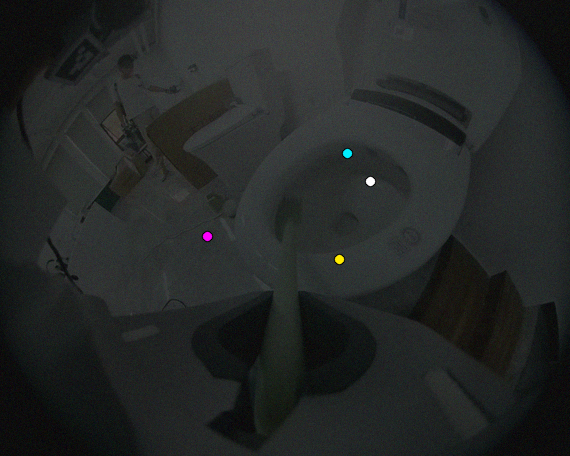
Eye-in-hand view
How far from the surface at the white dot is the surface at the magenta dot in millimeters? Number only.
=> 872
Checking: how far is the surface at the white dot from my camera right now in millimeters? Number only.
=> 374
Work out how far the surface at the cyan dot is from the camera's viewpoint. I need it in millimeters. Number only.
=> 363
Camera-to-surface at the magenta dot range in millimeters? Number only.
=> 753
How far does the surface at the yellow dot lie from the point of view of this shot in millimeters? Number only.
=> 148
